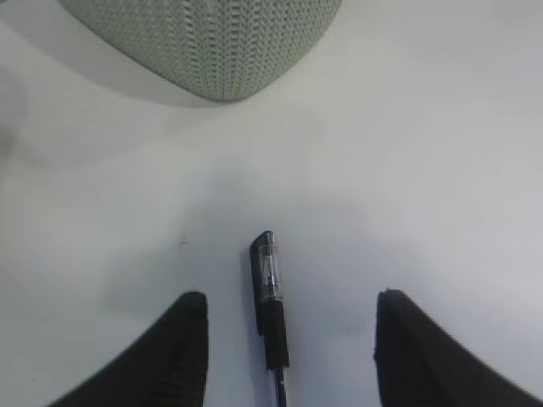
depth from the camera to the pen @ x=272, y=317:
9.0 in
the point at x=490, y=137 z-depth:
12.3 in
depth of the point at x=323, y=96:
12.7 in
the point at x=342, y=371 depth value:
8.8 in
